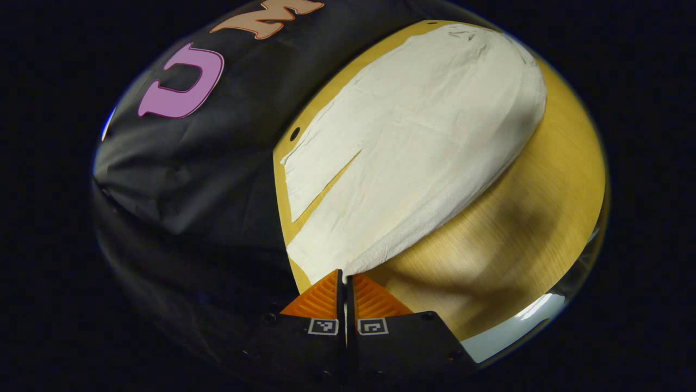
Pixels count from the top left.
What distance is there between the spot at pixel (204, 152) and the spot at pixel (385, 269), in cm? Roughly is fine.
Approx. 70 cm.
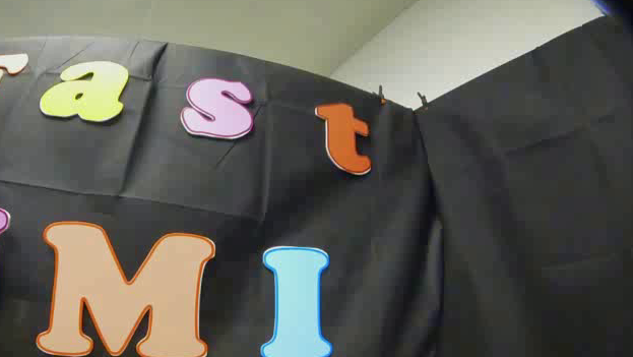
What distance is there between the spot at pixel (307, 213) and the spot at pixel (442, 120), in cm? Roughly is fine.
Approx. 68 cm.
